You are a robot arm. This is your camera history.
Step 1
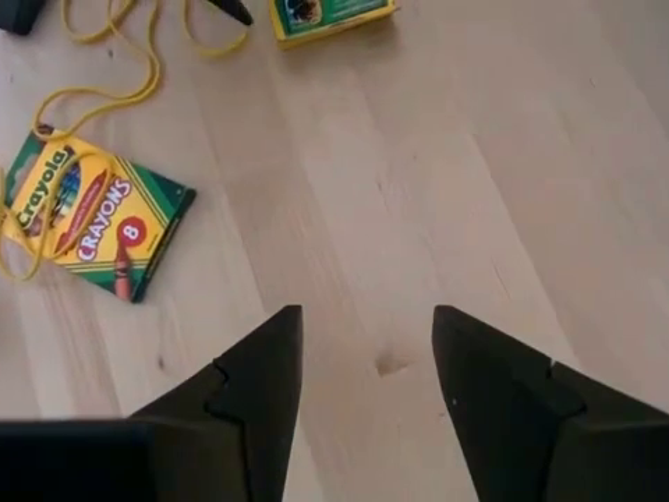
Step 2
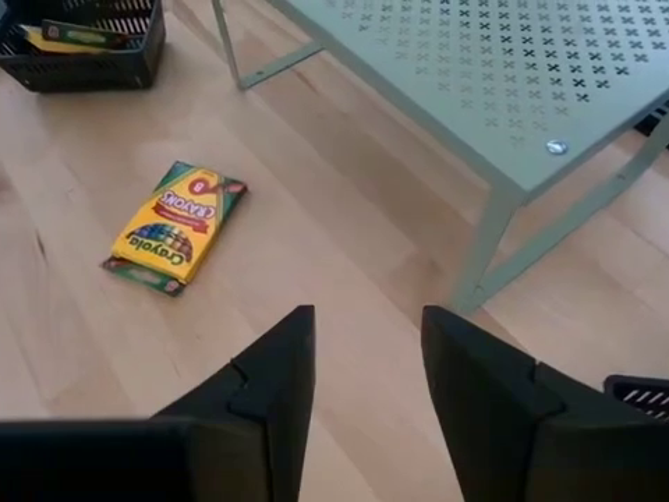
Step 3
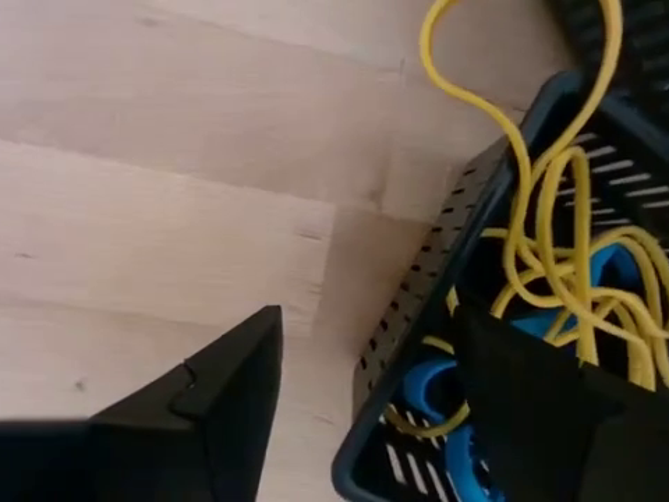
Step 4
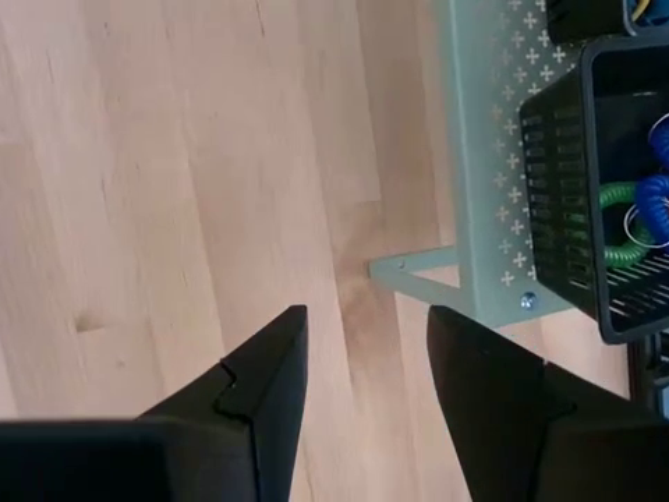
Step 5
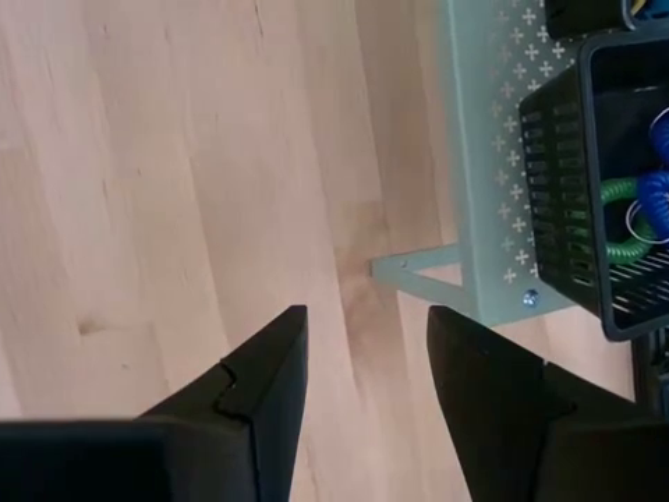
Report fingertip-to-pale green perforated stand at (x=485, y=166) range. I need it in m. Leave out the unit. 0.132
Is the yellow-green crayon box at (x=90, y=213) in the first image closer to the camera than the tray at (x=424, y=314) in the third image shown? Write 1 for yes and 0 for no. 0
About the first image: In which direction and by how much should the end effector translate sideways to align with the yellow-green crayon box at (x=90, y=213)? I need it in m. left: 0.150
